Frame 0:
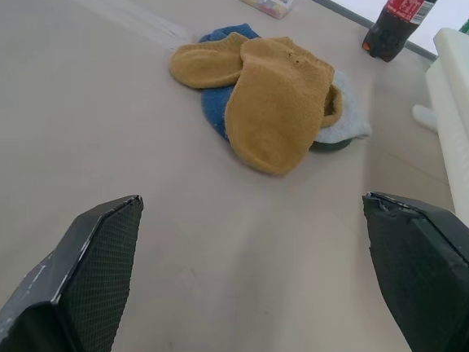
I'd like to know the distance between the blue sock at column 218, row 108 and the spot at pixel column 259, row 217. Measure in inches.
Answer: ~4.0 in
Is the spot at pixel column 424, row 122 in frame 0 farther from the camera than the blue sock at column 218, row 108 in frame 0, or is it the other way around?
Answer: the spot at pixel column 424, row 122 in frame 0
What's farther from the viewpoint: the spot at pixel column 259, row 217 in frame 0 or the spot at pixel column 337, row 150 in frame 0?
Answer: the spot at pixel column 337, row 150 in frame 0
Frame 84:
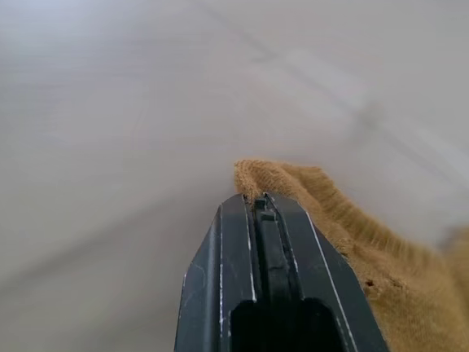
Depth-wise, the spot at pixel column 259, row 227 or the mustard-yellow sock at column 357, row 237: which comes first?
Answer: the spot at pixel column 259, row 227
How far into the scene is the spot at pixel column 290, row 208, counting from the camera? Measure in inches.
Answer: ~3.1 in
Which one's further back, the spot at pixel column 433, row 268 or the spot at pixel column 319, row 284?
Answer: the spot at pixel column 433, row 268
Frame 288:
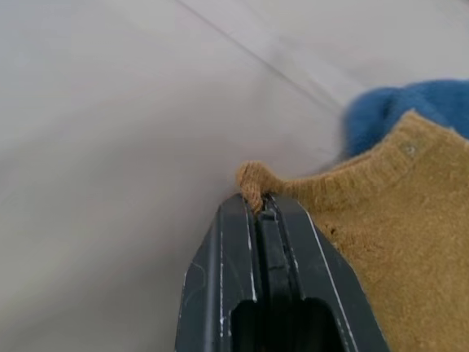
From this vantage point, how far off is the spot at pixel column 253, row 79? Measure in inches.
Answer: ~5.7 in
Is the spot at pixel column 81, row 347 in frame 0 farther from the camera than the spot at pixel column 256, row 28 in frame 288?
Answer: nope
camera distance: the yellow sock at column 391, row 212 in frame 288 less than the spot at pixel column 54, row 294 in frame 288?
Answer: nope
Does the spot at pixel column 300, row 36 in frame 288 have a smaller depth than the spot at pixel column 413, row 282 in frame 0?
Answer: nope
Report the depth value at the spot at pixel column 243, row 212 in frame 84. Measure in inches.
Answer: ~3.1 in
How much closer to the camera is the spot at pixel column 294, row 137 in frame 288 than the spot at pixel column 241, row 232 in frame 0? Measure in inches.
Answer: 2.7 in
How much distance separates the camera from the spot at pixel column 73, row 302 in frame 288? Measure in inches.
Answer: ~3.2 in
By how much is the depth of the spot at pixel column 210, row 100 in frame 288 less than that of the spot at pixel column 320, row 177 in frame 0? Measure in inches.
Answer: 5.1 in
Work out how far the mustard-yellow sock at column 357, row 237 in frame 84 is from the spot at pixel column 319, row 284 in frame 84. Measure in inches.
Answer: ~2.2 in
